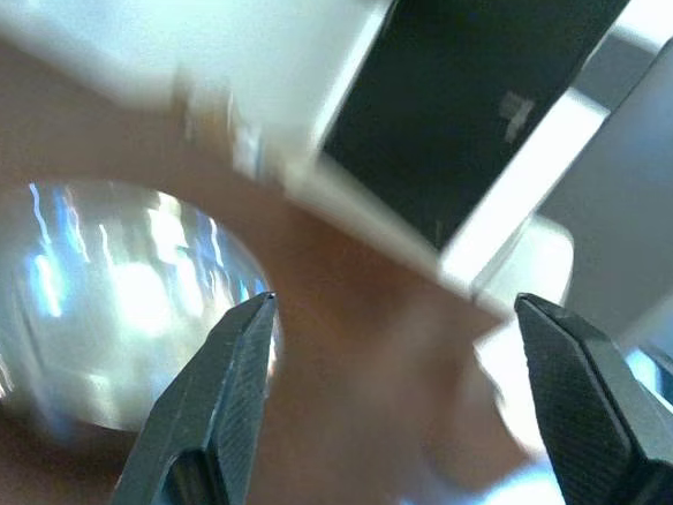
> Can you tell how far point (x=640, y=402) is from the camera, in centimetres? Round it. Reply in plain English.
Point (x=640, y=402) sits 7 cm from the camera.
> If I'm looking through this camera, how far away is point (x=636, y=432), in centimetres? Round it. Reply in plain English.
In camera coordinates, point (x=636, y=432) has a depth of 7 cm.
> Quick one: depth of point (x=197, y=412), in centimetres? Round it. Reply in plain English.
In camera coordinates, point (x=197, y=412) has a depth of 7 cm.
> Using depth, how far is point (x=163, y=265) from point (x=8, y=490), in centimetres? Round it. Reply in plain English.
The straight-line distance between point (x=163, y=265) and point (x=8, y=490) is 17 cm.
